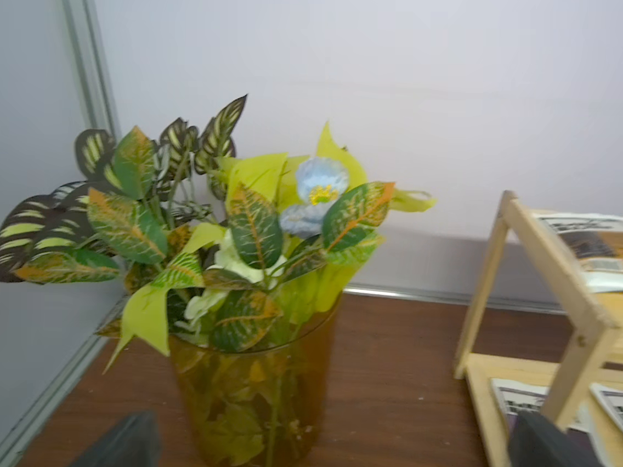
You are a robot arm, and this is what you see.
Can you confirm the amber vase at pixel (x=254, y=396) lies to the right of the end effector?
No.
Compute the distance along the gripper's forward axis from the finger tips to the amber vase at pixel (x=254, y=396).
Something like 0.135 metres.
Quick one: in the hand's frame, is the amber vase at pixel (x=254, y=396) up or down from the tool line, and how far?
It's 0.175 metres down in the gripper's frame.
